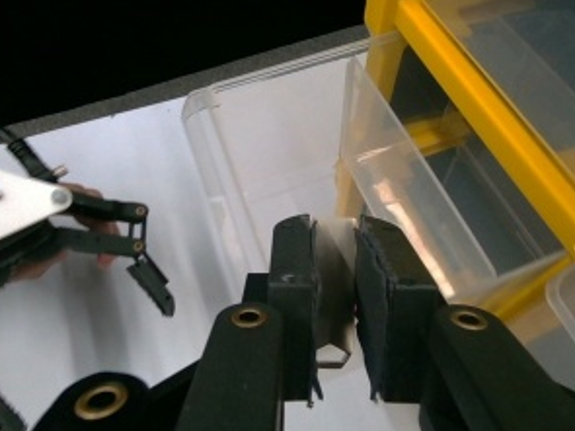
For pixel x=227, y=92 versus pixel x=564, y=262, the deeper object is pixel x=227, y=92.
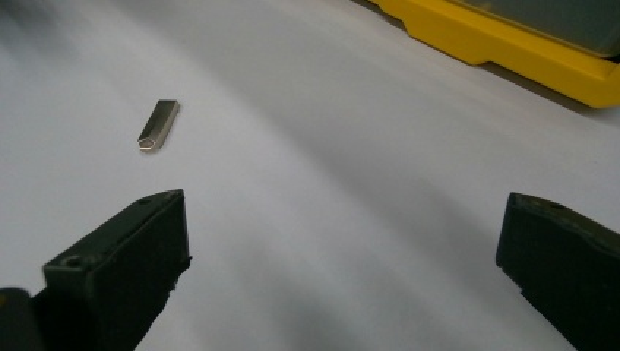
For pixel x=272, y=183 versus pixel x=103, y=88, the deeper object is pixel x=103, y=88.
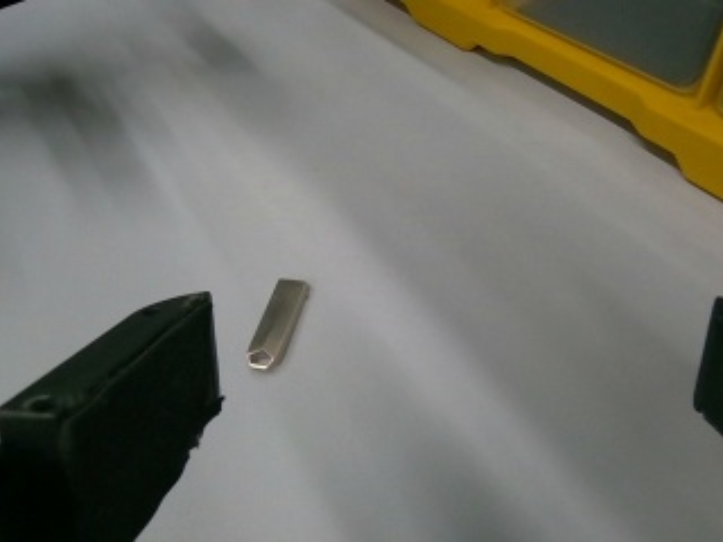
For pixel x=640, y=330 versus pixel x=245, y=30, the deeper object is pixel x=245, y=30.
